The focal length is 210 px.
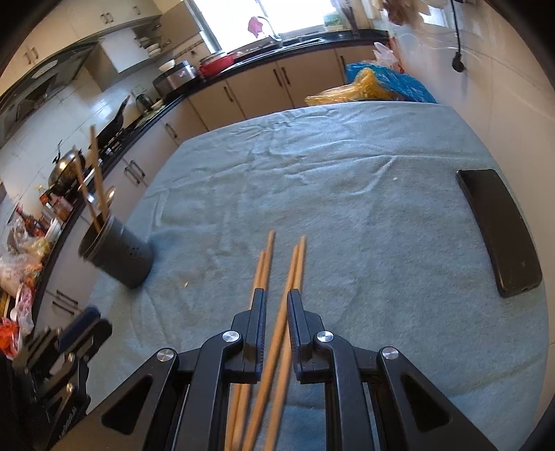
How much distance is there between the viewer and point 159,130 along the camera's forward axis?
1076 millimetres

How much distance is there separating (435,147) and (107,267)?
1.603 feet

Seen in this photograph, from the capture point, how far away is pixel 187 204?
1.084ft

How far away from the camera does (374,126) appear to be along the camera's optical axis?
28.6 centimetres

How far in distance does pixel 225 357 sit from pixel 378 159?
0.278 m

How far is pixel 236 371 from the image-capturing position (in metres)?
0.063

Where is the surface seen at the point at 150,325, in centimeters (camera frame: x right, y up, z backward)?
(-15.5, -10.8, -21.9)

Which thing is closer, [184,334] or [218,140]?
[184,334]

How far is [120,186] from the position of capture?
0.876 m

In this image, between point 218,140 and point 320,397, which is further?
point 218,140

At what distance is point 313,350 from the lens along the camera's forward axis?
0.247ft

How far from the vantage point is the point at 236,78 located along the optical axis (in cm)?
109.2

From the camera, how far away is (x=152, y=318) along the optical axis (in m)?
0.225

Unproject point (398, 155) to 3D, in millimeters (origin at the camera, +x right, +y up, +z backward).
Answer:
(167, 114, -235)

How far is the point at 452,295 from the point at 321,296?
12.2 centimetres

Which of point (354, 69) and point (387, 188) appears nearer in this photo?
point (387, 188)

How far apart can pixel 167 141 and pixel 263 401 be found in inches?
56.37

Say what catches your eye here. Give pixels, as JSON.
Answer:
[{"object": "loose chopsticks", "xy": [287, 291]}]
